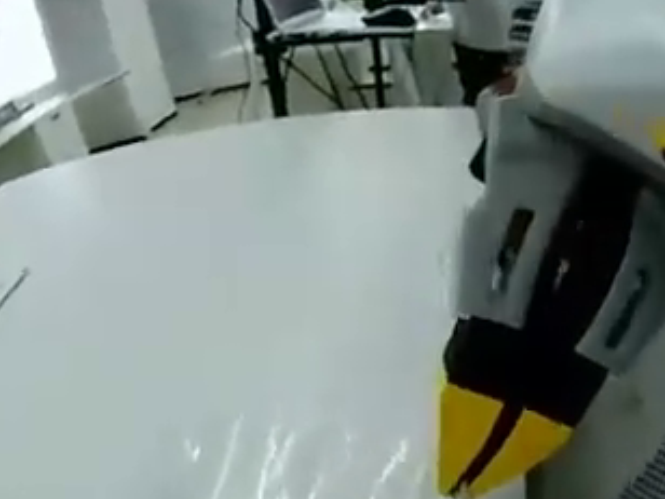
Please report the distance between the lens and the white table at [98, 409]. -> The depth is 11.8 in.
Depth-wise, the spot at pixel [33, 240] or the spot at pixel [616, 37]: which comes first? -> It's the spot at pixel [616, 37].
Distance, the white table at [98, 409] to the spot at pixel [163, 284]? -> 6.0 in or so.
